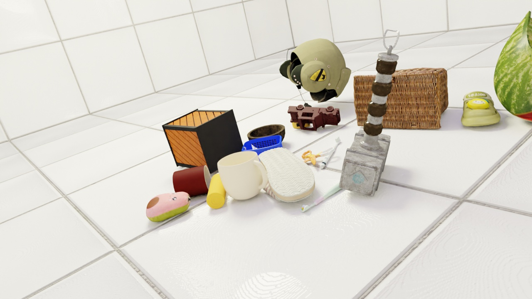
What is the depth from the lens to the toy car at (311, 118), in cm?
125.8
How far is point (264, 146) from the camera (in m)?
1.067
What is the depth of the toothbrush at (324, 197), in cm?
83.0
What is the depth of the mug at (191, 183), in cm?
99.8
